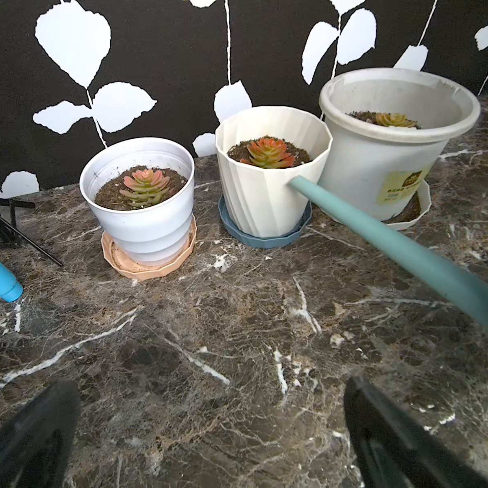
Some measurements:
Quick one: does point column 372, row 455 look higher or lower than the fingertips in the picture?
lower
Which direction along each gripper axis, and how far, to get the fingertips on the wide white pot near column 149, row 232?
2.6 inches to the left / 1.7 inches down / 8.1 inches forward
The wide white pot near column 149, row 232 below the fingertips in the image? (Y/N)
N
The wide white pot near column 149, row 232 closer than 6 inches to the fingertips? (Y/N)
N
